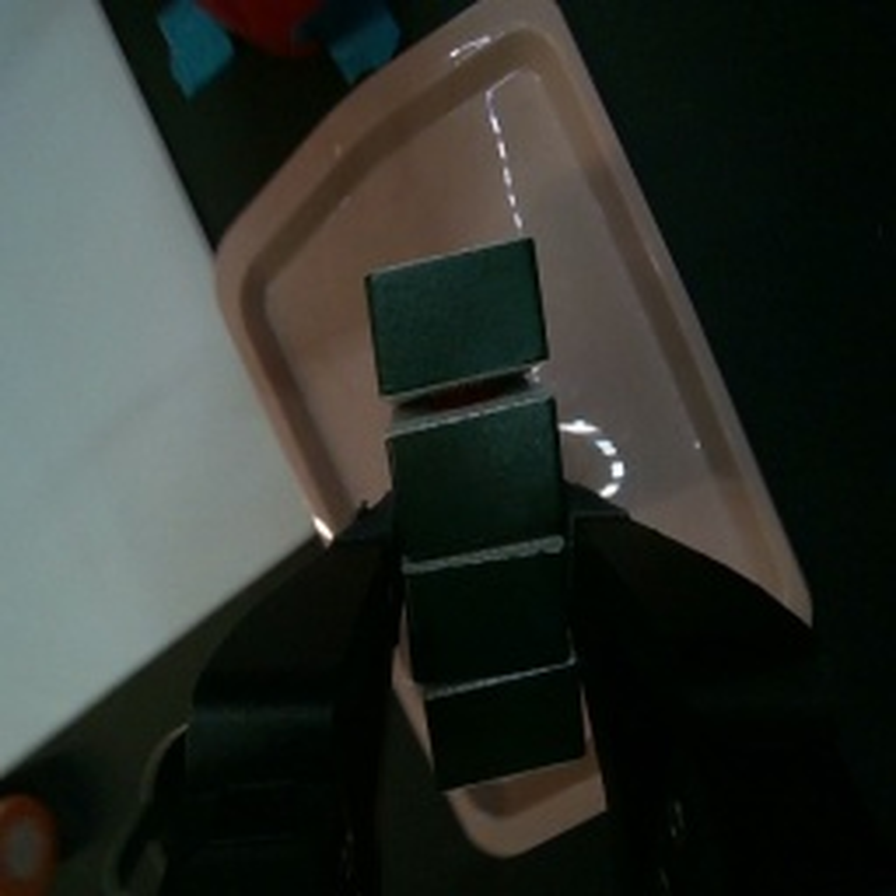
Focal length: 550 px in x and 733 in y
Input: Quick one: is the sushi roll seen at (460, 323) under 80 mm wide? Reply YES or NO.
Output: YES
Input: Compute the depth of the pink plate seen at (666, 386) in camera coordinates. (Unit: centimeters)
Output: 22.5 cm
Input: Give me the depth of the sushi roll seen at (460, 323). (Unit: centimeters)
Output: 10.4 cm
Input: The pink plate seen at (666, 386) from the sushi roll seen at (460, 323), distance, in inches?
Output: 5.9 in
